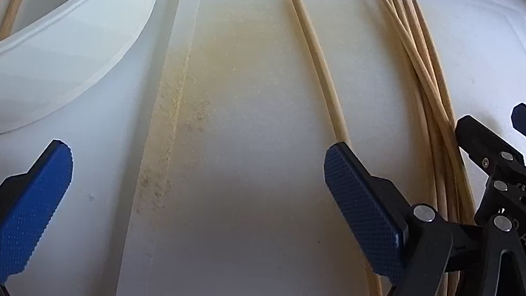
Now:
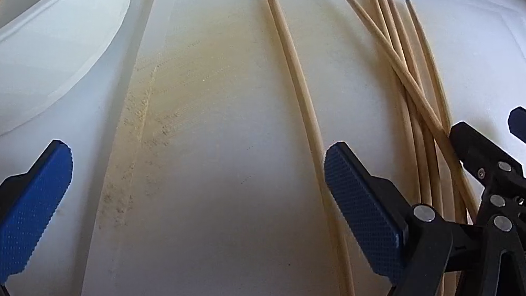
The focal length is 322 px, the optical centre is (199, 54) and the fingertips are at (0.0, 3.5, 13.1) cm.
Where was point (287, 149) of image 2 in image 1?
[313, 138]
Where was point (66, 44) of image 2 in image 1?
[105, 32]
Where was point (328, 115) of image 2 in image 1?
[350, 105]
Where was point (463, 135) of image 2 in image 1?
[468, 128]
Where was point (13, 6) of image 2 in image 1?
out of view
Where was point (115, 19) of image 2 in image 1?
[145, 11]
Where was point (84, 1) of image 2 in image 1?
out of view
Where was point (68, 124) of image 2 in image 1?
[101, 110]
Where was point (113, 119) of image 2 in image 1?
[146, 105]
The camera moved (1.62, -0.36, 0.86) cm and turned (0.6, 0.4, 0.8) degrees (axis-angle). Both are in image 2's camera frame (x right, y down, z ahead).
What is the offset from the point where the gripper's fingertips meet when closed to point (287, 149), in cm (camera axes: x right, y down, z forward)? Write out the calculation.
In image 1: (313, 138)
Lens distortion: too large to triangulate
Depth ≈ 14.7 cm
Right of the camera ≈ 4.3 cm
Down from the camera ≈ 4.6 cm
From the fingertips = (right, down, depth) - fingertips = (4.3, 4.6, 14.7) - (0.0, 3.5, 13.1) = (4.3, 1.1, 1.6) cm
Between the fingers? maybe
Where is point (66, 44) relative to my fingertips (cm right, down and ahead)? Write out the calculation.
In image 1: (105, 32)
Lens distortion: too large to triangulate
Depth ≈ 14.6 cm
Right of the camera ≈ -6.4 cm
Down from the camera ≈ -0.5 cm
From the fingertips = (right, down, depth) - fingertips = (-6.4, -0.5, 14.6) - (0.0, 3.5, 13.1) = (-6.4, -4.0, 1.5) cm
Between the fingers? no
